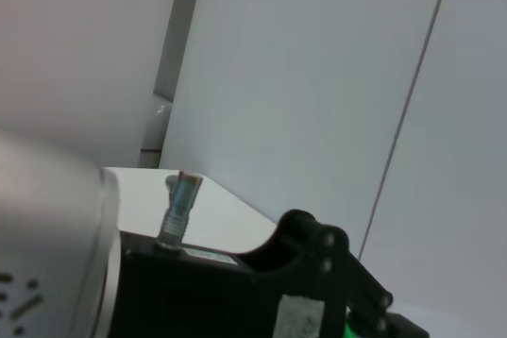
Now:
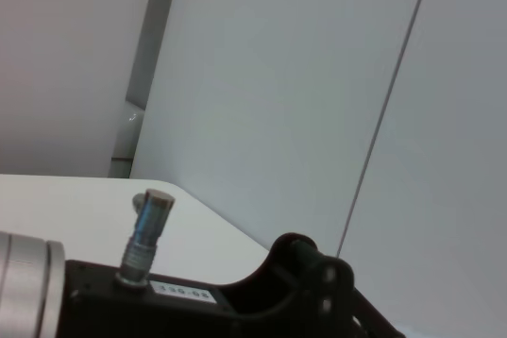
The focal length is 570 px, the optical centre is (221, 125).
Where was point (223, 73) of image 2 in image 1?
[248, 64]
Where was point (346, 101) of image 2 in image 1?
[369, 90]
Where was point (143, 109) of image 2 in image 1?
[170, 101]
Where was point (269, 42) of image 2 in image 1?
[294, 32]
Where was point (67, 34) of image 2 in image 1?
[97, 28]
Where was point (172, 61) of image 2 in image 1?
[198, 53]
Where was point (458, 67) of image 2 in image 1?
[481, 54]
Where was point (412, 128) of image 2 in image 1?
[435, 116]
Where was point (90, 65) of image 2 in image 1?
[119, 58]
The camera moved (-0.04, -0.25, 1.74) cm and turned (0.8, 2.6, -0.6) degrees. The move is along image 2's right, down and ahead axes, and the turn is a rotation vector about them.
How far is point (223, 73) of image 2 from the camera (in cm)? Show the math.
In image 1: (248, 64)
Lens distortion: small
Without the rotation = (248, 64) rotated by (-0.8, -2.6, 0.6) degrees = (223, 72)
Shift in y = 72 - 73 = -1 px, too small to triangulate
Depth ≈ 76.9 cm
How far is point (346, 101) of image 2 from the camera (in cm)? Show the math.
In image 1: (369, 90)
Lens distortion: small
Without the rotation = (369, 90) rotated by (-0.8, -2.6, 0.6) degrees = (342, 100)
Shift in x = 342 - 346 = -4 px, too small to triangulate
Depth ≈ 59.4 cm
